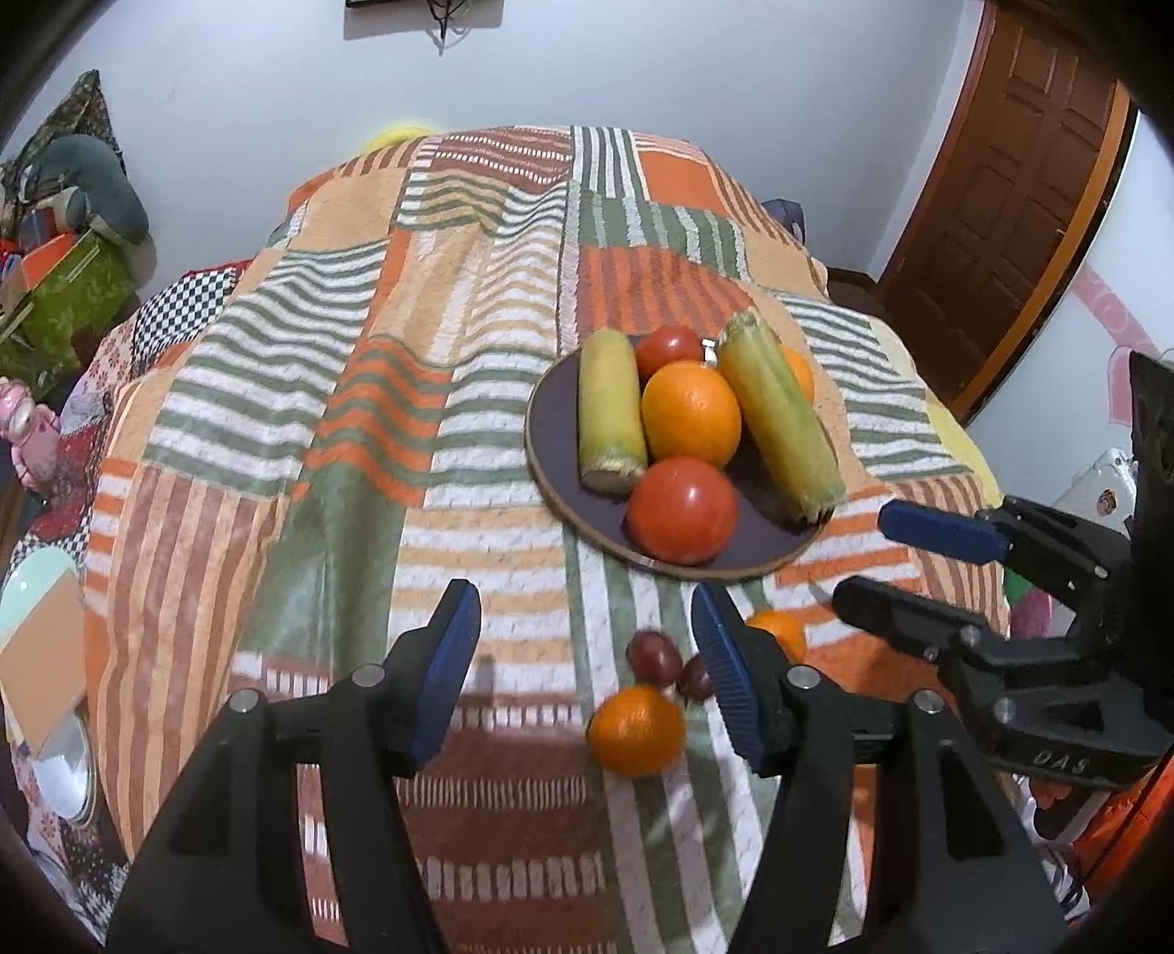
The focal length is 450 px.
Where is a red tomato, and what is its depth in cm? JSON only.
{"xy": [682, 508], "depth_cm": 19.0}
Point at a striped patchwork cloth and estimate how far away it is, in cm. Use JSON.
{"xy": [299, 475], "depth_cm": 22.5}
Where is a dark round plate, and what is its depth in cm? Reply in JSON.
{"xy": [764, 541], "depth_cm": 22.1}
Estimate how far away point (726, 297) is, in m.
0.390
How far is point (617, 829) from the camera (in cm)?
13.6
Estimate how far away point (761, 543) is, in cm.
21.9
